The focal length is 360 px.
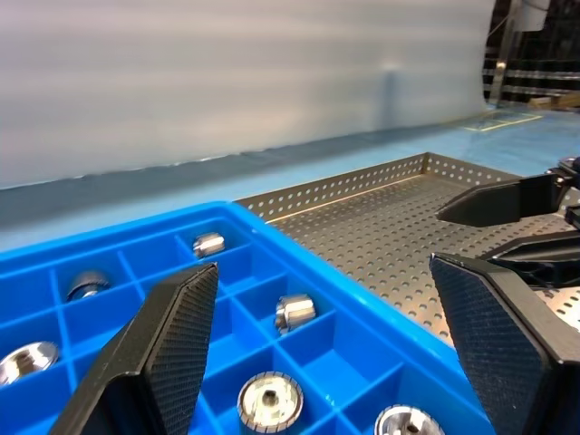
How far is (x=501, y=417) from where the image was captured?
0.072 m

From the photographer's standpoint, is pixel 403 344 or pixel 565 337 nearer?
pixel 565 337

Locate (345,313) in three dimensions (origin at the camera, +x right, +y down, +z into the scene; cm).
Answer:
(3.5, 6.0, 23.1)

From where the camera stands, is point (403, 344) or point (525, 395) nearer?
point (525, 395)

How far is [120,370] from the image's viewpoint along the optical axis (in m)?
0.060

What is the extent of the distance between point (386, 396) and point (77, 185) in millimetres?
596

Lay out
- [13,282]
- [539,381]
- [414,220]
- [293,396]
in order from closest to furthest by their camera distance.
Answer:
[539,381] < [293,396] < [13,282] < [414,220]

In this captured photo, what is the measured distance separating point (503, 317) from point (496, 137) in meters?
1.007

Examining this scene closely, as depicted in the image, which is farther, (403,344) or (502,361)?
(403,344)

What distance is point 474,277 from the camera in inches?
3.21

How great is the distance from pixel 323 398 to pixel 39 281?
0.215 m

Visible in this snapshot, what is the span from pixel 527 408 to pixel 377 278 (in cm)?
29.0

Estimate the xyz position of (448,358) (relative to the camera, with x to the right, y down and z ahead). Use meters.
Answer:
(0.078, 0.069, 0.177)

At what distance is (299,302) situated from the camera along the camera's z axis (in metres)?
0.252

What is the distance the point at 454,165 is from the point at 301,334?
506 mm

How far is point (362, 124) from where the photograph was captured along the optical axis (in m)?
0.941

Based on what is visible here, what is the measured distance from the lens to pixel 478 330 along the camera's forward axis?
8.0 cm

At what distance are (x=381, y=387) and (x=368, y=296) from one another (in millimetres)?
54

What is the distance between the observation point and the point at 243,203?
0.451m

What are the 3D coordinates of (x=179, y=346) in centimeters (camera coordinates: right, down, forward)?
(-2.3, 2.6, 7.3)

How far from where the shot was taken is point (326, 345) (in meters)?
0.247

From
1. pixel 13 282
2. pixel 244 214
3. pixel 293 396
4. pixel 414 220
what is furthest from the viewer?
pixel 414 220

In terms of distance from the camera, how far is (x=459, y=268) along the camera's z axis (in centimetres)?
8.9
